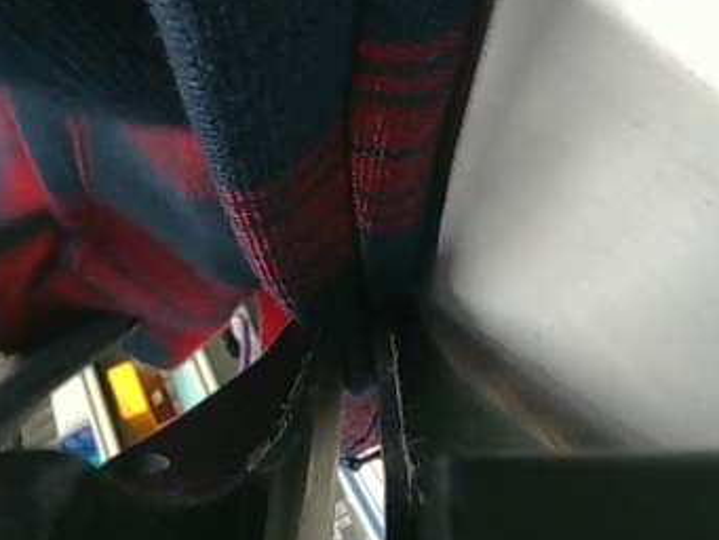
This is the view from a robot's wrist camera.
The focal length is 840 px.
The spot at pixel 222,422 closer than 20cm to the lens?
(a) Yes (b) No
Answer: (a)
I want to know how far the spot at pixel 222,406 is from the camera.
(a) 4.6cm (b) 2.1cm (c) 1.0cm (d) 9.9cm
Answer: (d)
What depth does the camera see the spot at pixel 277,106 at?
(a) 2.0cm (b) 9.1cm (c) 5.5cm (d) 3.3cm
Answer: (b)
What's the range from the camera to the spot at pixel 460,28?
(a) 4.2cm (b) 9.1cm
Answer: (b)
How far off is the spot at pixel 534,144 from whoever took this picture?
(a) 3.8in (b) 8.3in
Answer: (a)
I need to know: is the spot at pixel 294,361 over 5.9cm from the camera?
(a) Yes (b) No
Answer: (a)
